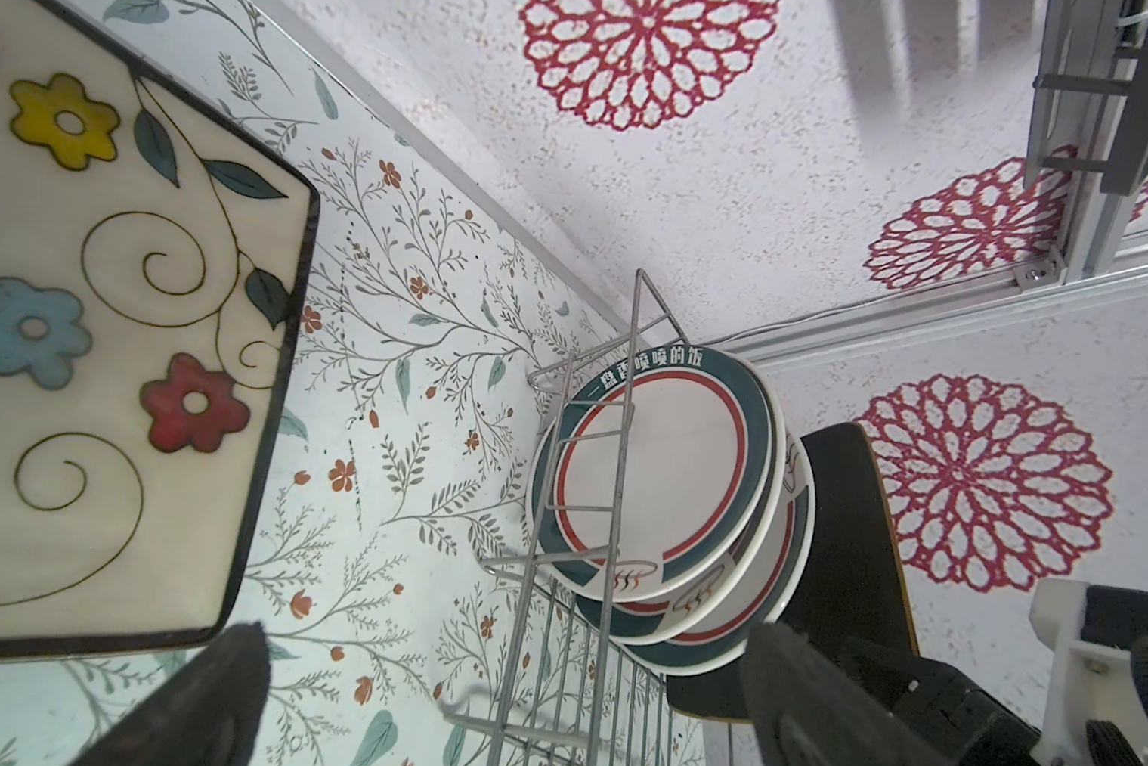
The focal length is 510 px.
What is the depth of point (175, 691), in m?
0.07
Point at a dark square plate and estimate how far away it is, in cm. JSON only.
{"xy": [845, 525], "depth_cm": 37.7}
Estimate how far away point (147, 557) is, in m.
0.19
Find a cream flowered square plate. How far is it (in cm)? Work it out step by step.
Location: (21, 305)
Opposite edges: (69, 13), (69, 651)
Size in pixels = 651 − 13 = 638 px
True size ≈ 22.3 cm
Distance from the camera = focal length × true size ÷ size in pixels = 510 × 22.3 ÷ 638 = 17.8 cm
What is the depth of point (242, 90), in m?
0.28
